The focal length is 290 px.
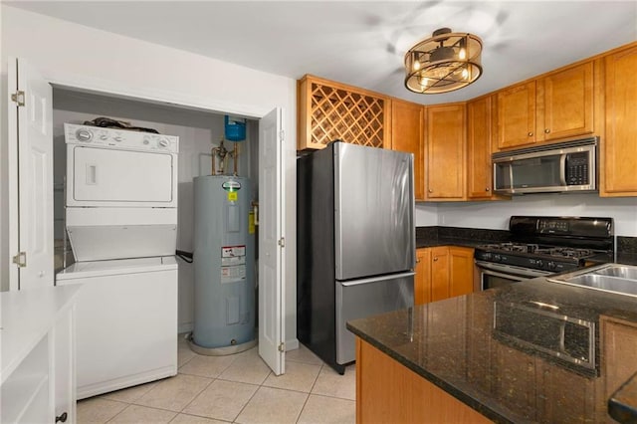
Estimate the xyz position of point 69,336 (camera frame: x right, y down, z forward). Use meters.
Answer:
(-1.11, 0.56, 1.31)

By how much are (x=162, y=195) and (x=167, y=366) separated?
121cm

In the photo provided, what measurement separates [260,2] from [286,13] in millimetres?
157

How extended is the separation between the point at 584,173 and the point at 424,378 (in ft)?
7.89

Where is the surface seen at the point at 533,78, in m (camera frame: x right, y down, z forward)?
(1.83, -1.14, 2.49)

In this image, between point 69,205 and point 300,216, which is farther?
point 300,216

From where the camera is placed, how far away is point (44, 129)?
5.40ft

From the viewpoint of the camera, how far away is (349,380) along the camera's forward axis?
2.06 meters

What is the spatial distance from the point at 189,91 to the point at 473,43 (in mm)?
1843

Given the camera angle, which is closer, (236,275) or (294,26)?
(294,26)

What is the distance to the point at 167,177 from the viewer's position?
7.06ft

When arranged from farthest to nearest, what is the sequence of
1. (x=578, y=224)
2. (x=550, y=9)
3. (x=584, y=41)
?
(x=578, y=224), (x=584, y=41), (x=550, y=9)

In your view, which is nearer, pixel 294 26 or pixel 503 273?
pixel 294 26

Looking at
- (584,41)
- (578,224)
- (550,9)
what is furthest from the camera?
(578,224)

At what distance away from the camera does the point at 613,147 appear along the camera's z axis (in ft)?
6.84

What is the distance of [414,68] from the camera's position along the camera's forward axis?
1430 millimetres

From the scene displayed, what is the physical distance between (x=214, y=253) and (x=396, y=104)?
2.28 metres

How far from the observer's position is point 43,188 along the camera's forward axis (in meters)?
1.61

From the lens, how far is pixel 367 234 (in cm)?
221

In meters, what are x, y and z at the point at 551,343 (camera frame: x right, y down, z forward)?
(0.61, 0.34, 0.76)

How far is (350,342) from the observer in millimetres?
2162

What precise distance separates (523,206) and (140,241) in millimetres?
3380

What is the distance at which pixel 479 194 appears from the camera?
2941mm
